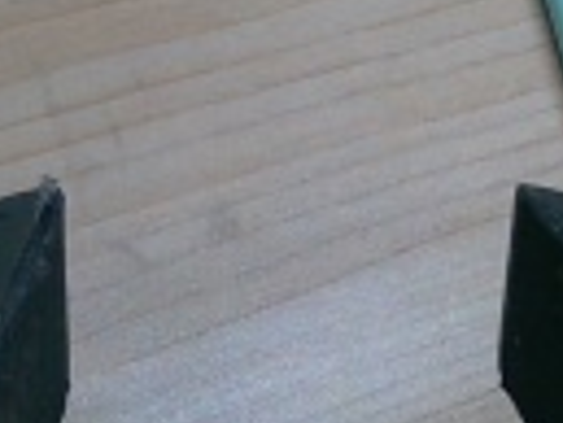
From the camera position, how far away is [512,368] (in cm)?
10.8

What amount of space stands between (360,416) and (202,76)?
0.064 m

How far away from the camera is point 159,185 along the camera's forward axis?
155 millimetres

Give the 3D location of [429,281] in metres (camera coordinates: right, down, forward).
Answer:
(0.024, 0.011, 0.158)

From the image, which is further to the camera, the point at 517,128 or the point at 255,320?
the point at 517,128

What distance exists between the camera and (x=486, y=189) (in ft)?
0.552

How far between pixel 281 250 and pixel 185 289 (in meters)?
0.017

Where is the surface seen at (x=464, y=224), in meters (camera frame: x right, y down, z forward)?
(0.031, 0.002, 0.164)

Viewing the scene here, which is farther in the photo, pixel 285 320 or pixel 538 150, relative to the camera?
pixel 538 150

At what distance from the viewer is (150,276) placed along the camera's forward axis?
0.148 meters

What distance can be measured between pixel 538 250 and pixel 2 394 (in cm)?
5.4

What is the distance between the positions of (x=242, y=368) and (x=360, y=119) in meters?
0.051

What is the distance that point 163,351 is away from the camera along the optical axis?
0.469 ft

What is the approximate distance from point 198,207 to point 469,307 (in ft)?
0.154

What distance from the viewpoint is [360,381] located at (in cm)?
14.8

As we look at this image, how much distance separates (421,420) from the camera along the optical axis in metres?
0.147

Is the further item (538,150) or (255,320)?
(538,150)

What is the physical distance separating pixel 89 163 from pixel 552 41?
3.65 inches

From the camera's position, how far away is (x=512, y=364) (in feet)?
0.353

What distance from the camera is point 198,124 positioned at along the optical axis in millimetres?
162

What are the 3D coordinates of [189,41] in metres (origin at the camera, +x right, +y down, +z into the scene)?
(-0.017, -0.031, 0.170)
